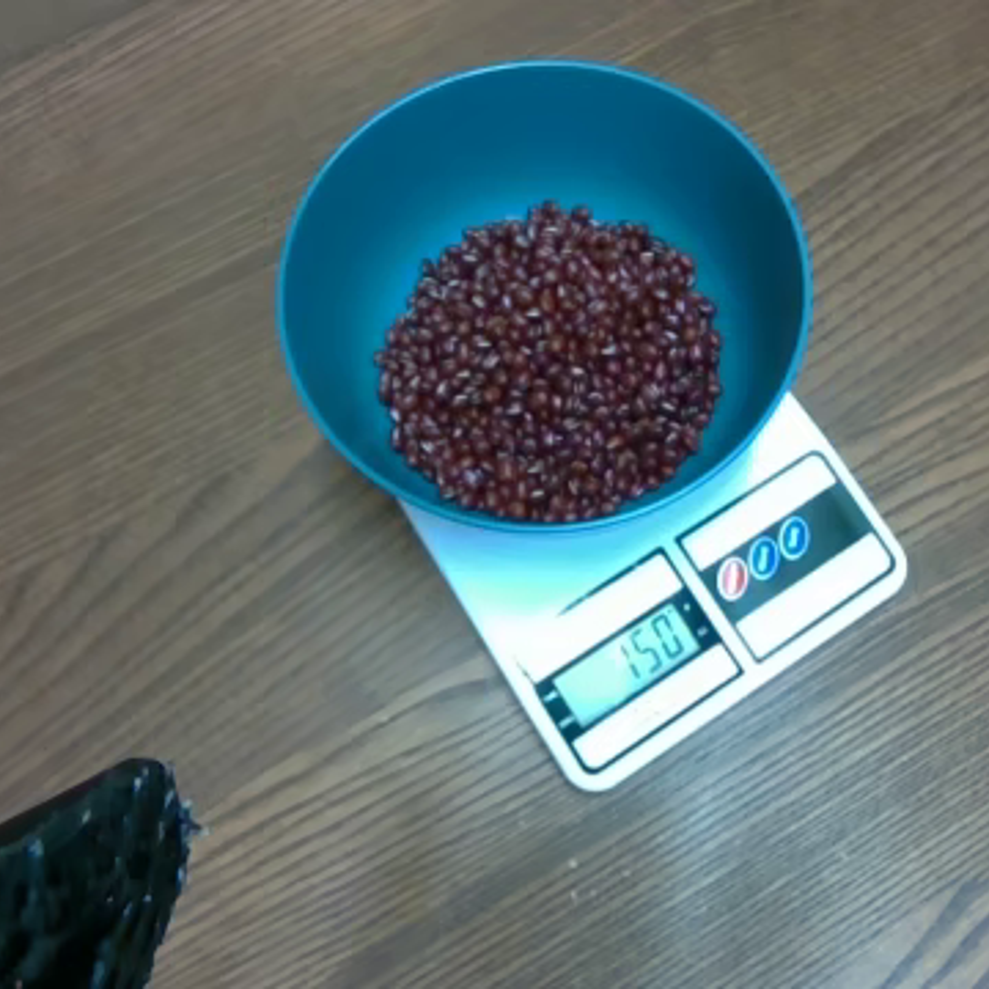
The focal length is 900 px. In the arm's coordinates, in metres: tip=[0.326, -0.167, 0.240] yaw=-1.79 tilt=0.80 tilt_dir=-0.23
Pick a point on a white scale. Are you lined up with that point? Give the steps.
White scale: pixel (644, 616)
Where the gripper would land if lowered straight down: (606, 818)
Error right in the picture ~ 0.013 m
Error up in the picture ~ 0.071 m
Picture right, in the arm's axes = (cos(yaw), sin(yaw)) = (cos(-1.79), sin(-1.79)) = (-0.217, -0.976)
Picture up, in the arm's axes = (-sin(yaw), cos(yaw)) = (0.976, -0.217)
Move = error right * picture right + error up * picture up = 0.013 * (-0.217, -0.976) + 0.071 * (0.976, -0.217) = (0.066, -0.028) m
Goal = tip + move = (0.326, -0.167) + (0.066, -0.028) = (0.392, -0.195) m
Length of the move = sqrt(0.066**2 + (-0.028)**2) = 0.072 m
Lined up (within 0.02 m)? 0.072 >= 0.02, so no
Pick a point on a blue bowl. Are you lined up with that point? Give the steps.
Blue bowl: pixel (515, 135)
Where the gripper would land if lowered straight down: (606, 818)
Error right in the picture ~ -0.037 m
Error up in the picture ~ 0.236 m
Picture right, in the arm's axes = (cos(yaw), sin(yaw)) = (cos(-1.79), sin(-1.79)) = (-0.217, -0.976)
Picture up, in the arm's axes = (-sin(yaw), cos(yaw)) = (0.976, -0.217)
Move = error right * picture right + error up * picture up = -0.037 * (-0.217, -0.976) + 0.236 * (0.976, -0.217) = (0.238, -0.015) m
Goal = tip + move = (0.326, -0.167) + (0.238, -0.015) = (0.564, -0.182) m
Length of the move = sqrt(0.238**2 + (-0.015)**2) = 0.238 m
Lined up (within 0.02 m)? 0.238 >= 0.02, so no
